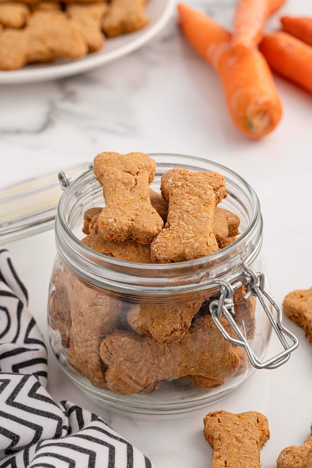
Query: For my lab report, what is the width of the metal clasp at 264,298?
a. 2.9 cm
b. 5.8 cm
Result: a
Query: Looking at this picture, how long is the bone-shaped dog treat at 167,359?
a. 6.1 cm
b. 3.6 cm
Result: a
Query: Test: the glass jar at 158,309 width greater than 4 cm?
a. No
b. Yes
Result: b
Query: Length of the jar rim?
a. 9.5 cm
b. 20.2 cm
Result: a
Query: camera to the bone-shaped dog treat at 167,359 distance pls
a. 9.6 cm
b. 19.2 cm
c. 38.4 cm
Result: c
Query: What is the Euclidean distance between the metal clasp at 264,298 and the jar rim at 159,267?
a. 2.6 cm
b. 5.6 cm
c. 12.1 cm
Result: b
